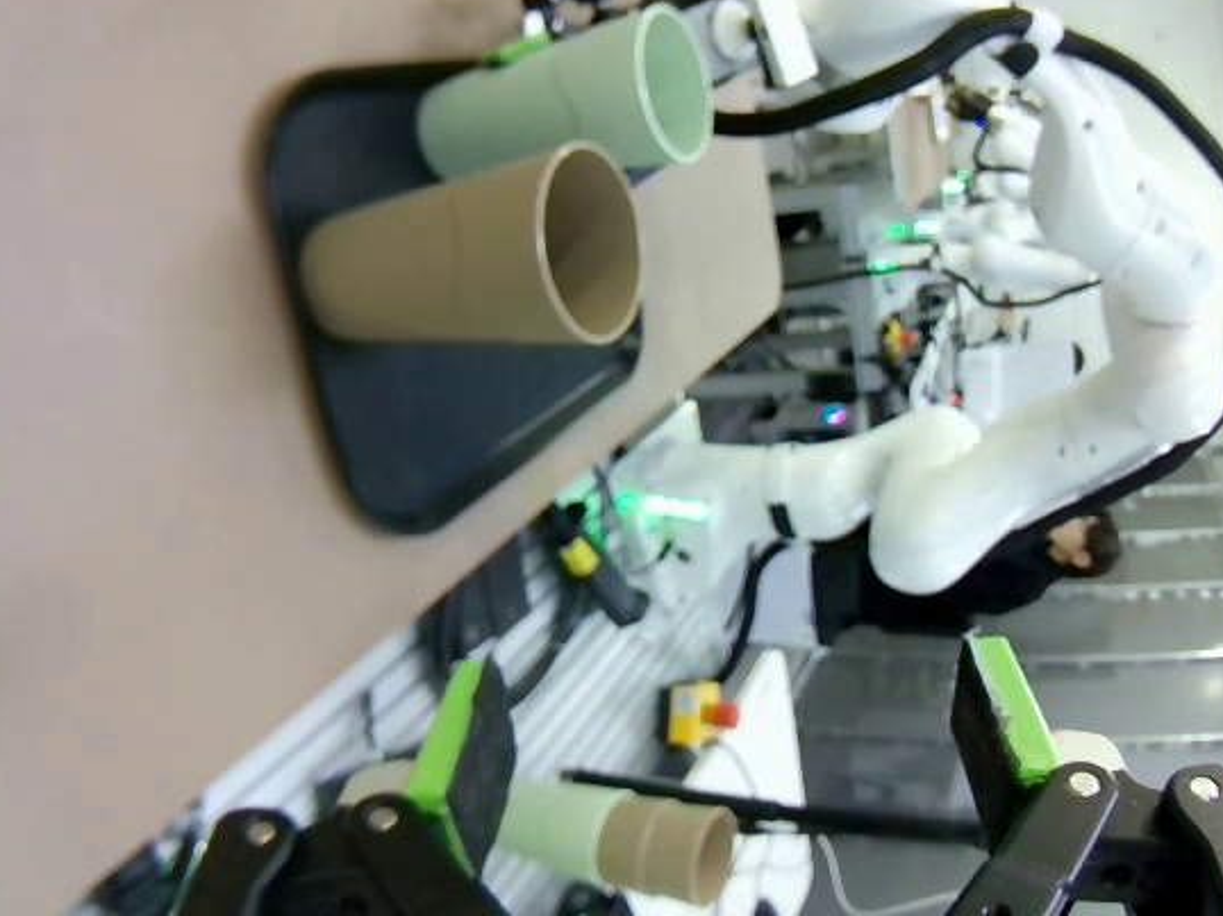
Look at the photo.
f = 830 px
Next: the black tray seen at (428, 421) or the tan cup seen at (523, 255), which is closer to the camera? The tan cup.
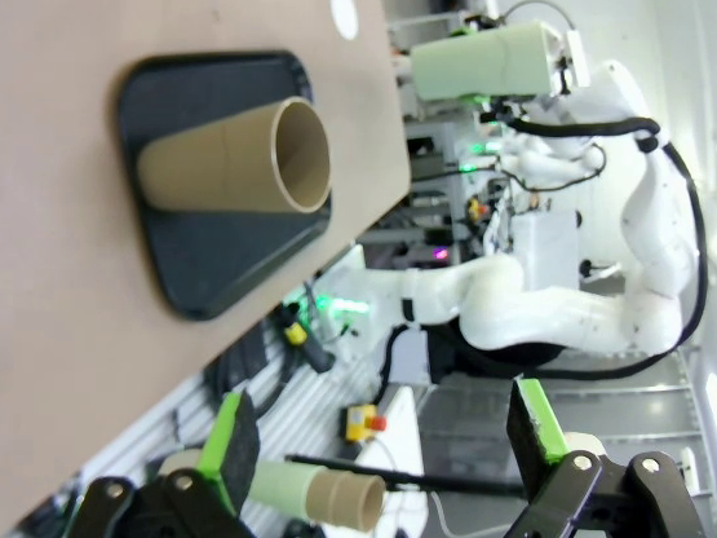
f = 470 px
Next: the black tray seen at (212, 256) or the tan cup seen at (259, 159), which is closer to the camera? The tan cup.
